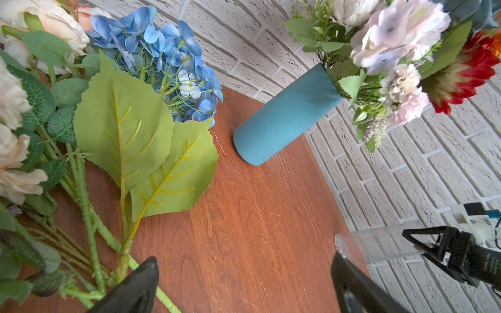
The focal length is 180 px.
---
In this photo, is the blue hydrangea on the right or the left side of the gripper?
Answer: left
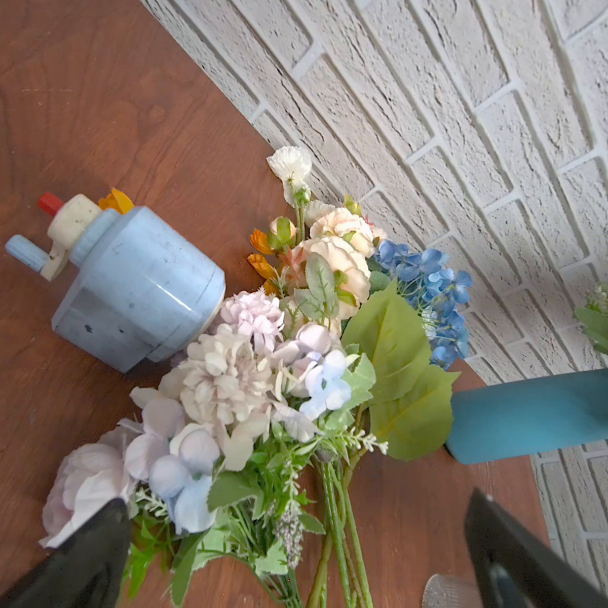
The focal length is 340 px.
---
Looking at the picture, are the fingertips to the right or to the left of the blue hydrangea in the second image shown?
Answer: left
